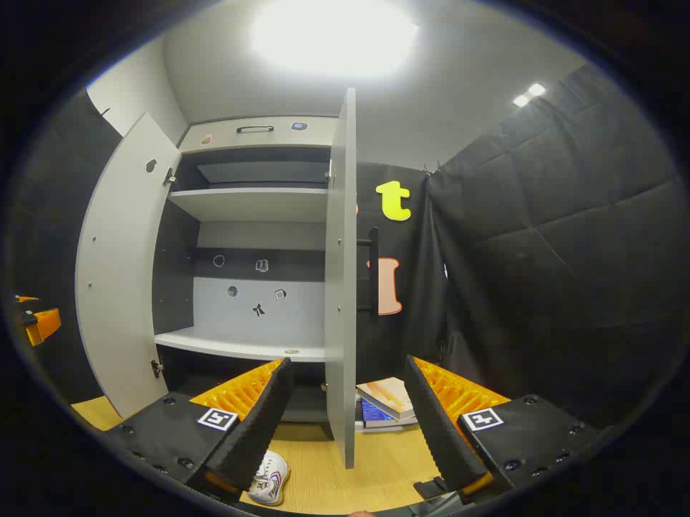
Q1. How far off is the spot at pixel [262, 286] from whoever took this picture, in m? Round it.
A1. Approx. 0.76 m

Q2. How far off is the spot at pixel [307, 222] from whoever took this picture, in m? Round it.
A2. Approx. 0.83 m

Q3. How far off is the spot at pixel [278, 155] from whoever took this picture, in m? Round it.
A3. Approx. 0.66 m

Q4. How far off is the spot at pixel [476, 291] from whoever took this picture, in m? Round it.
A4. Approx. 0.88 m

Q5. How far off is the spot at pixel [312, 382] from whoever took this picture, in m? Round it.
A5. Approx. 0.65 m

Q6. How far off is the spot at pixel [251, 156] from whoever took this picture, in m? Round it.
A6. Approx. 0.65 m

